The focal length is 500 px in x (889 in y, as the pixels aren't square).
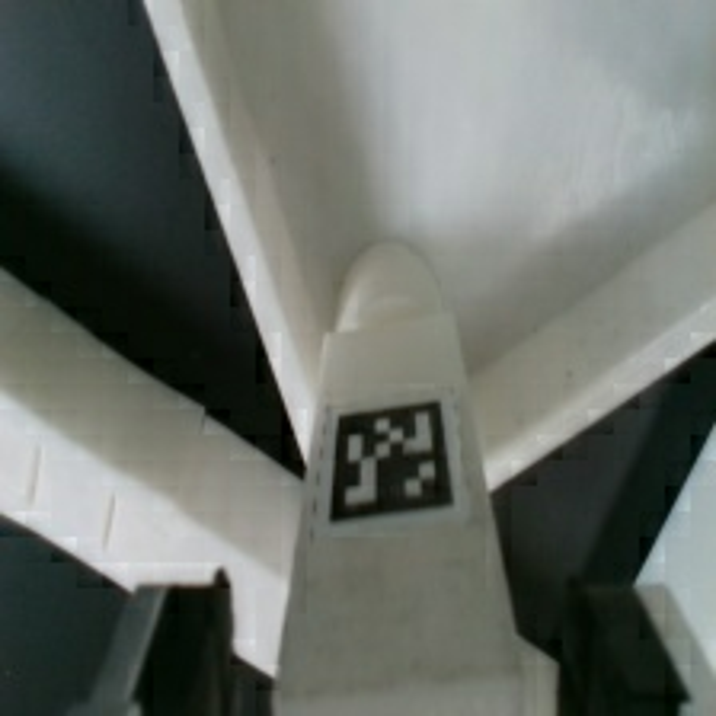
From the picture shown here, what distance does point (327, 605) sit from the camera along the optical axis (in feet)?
0.233

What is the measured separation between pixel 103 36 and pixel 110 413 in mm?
58

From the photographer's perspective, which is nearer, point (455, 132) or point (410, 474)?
point (410, 474)

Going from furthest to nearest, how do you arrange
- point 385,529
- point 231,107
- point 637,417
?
point 637,417, point 231,107, point 385,529

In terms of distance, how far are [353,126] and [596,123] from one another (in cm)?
6.7

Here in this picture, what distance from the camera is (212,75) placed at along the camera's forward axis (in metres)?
0.119

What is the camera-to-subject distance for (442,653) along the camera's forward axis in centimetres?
6.4

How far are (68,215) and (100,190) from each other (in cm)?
1.1

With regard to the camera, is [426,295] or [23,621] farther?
[23,621]

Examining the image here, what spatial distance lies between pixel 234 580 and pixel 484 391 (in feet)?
0.260

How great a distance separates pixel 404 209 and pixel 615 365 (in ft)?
0.203

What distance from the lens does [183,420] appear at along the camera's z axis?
0.519 ft

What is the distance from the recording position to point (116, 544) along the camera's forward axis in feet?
0.459

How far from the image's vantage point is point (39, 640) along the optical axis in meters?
0.188

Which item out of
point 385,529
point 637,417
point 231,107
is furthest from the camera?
point 637,417

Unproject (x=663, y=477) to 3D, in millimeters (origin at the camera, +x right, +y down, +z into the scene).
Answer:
(102, 24, 173)

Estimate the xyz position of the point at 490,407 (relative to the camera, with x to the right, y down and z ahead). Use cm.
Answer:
(3.7, 0.9, 14.6)

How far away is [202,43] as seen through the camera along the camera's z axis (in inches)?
4.56

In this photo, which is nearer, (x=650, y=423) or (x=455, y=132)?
(x=455, y=132)

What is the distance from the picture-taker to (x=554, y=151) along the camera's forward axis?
0.468ft

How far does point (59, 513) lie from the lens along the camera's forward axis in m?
0.138

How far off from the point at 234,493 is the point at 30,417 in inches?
2.13

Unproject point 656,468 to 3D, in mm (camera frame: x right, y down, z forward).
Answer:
(100, 22, 172)
